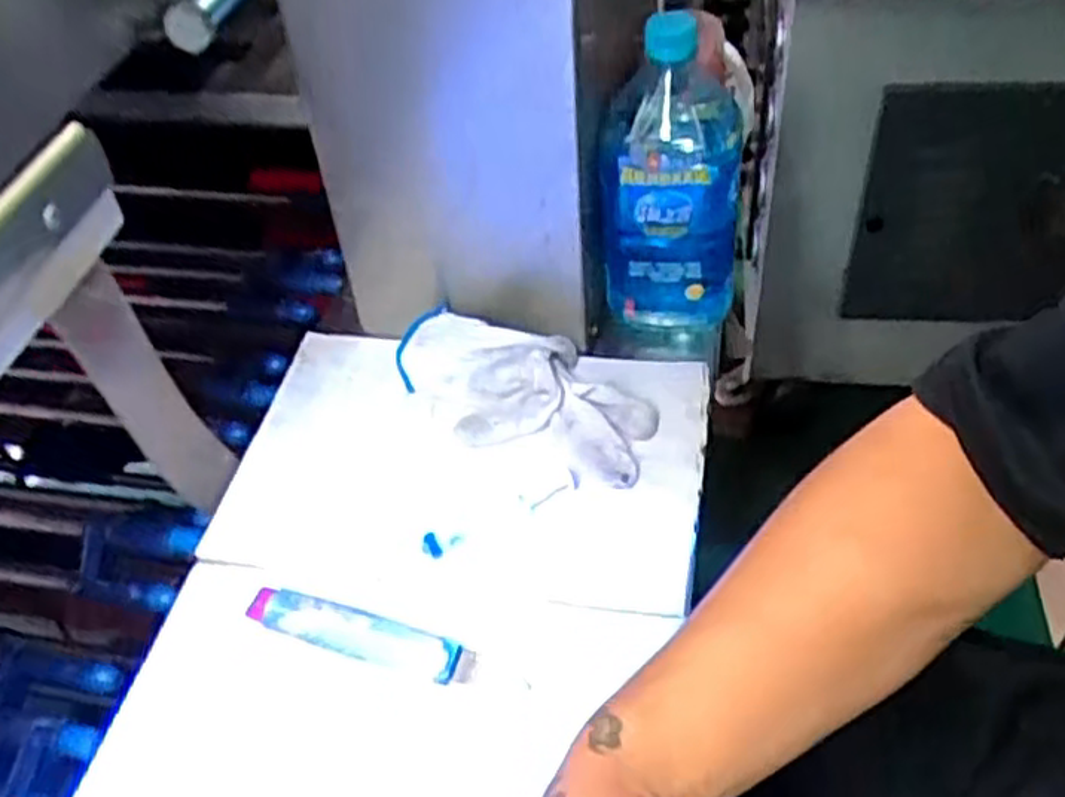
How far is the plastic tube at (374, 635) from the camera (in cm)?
52.9
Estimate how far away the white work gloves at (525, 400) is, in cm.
62.6
